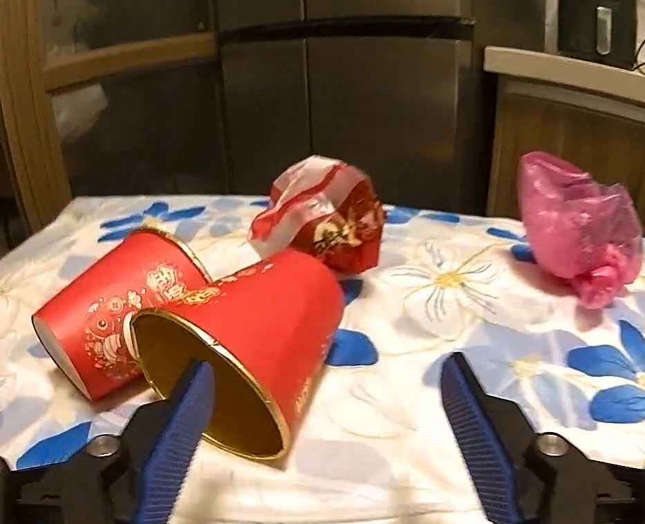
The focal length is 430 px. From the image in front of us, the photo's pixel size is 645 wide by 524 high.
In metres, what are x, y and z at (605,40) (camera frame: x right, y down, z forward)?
(0.668, -0.523, 0.725)

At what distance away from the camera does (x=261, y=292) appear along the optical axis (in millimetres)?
173

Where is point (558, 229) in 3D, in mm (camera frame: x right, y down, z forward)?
(152, -21, 241)

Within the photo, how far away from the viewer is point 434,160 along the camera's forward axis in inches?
30.32

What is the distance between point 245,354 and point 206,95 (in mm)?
1216

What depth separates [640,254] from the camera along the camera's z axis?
9.82 inches

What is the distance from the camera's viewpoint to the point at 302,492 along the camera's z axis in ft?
0.484

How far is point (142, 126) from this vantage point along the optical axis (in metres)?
1.077

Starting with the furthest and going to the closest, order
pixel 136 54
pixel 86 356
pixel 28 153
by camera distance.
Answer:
pixel 136 54 > pixel 28 153 > pixel 86 356

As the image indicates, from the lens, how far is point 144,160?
112.4 centimetres

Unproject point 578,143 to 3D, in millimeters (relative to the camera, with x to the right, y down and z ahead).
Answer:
(490, -226, 677)

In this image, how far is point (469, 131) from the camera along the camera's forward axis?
754mm

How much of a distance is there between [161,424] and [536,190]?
10.11 inches

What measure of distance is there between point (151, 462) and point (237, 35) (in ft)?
3.709

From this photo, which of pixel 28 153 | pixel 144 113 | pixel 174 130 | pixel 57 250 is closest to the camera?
pixel 57 250

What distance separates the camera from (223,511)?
139 millimetres

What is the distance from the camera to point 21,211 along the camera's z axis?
2.842ft

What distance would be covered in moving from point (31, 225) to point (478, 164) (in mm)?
1055

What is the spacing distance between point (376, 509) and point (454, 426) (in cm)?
6.2

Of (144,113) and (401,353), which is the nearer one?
(401,353)

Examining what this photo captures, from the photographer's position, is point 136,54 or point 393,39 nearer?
point 393,39

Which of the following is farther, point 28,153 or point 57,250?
point 28,153

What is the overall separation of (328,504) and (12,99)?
1033 millimetres
